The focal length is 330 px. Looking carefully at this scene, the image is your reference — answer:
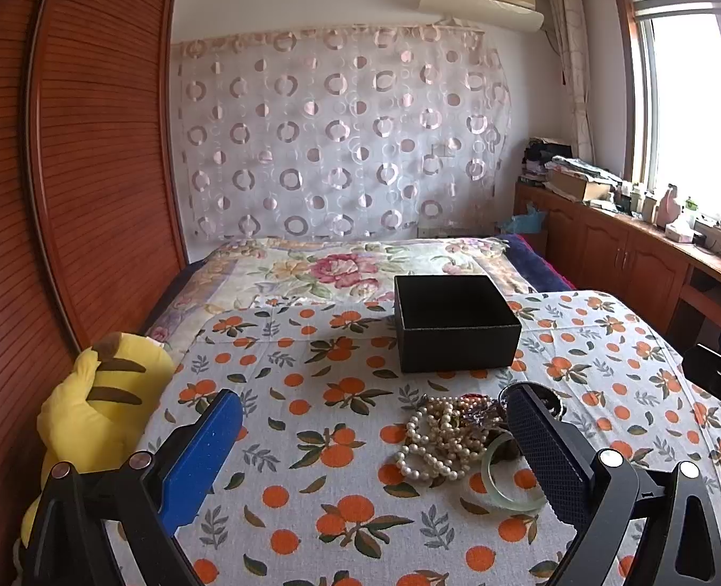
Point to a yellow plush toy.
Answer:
(92, 410)

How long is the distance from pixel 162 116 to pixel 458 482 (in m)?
1.422

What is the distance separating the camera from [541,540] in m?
0.157

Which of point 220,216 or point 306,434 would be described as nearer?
point 306,434

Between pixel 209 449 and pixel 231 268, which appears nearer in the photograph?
pixel 209 449

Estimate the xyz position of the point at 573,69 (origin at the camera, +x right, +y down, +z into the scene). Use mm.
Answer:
(1398, -1508, 1451)

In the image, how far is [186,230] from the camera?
6.947 feet

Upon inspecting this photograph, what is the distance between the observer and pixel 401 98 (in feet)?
6.097

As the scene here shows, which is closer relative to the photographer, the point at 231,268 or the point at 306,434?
the point at 306,434

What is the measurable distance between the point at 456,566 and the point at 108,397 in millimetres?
532

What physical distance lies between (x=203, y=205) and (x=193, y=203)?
7.8cm

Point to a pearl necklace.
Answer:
(439, 436)

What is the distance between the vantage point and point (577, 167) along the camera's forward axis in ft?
4.889

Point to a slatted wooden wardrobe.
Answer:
(92,149)

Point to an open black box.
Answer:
(455, 322)

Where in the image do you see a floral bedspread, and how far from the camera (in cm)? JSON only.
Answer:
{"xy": [332, 265], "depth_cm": 131.1}

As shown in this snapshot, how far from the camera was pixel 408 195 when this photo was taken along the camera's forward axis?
2.168 m

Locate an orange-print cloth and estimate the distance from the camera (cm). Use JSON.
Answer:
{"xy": [353, 494], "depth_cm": 21.6}

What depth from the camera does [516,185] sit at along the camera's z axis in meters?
2.140

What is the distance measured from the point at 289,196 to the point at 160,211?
112.1 cm

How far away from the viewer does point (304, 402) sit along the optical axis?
1.009ft

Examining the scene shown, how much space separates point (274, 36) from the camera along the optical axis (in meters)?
1.603

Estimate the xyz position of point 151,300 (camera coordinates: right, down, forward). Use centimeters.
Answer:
(-75.0, 2.5, 100.3)
